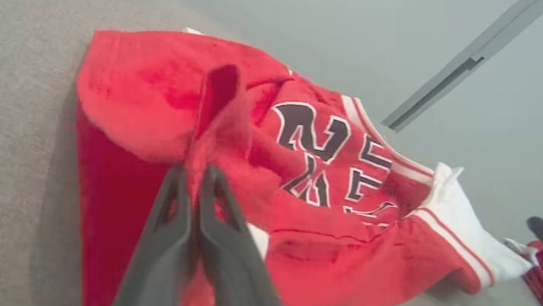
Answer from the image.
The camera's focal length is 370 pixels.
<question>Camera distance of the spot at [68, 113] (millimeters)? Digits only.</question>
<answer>188</answer>
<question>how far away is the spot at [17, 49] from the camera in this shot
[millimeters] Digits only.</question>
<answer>191</answer>
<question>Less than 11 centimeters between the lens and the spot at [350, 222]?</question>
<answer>No</answer>
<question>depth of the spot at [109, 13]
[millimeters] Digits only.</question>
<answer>281</answer>
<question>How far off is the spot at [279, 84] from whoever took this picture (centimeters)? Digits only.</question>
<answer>24.9</answer>
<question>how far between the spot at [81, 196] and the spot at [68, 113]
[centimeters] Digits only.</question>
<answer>5.3</answer>
